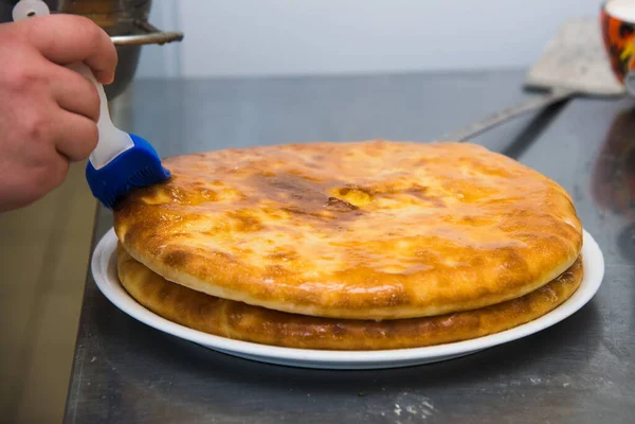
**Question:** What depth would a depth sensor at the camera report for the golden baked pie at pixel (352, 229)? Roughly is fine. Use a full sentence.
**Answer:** From the lens, the golden baked pie at pixel (352, 229) is about 81 centimetres away.

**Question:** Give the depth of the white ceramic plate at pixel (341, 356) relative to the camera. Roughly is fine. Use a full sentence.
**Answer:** The distance from the camera to the white ceramic plate at pixel (341, 356) comes out to 73 centimetres.

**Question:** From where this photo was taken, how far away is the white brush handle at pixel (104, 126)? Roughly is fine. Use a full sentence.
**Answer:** The distance from the camera to the white brush handle at pixel (104, 126) comes out to 81 centimetres.

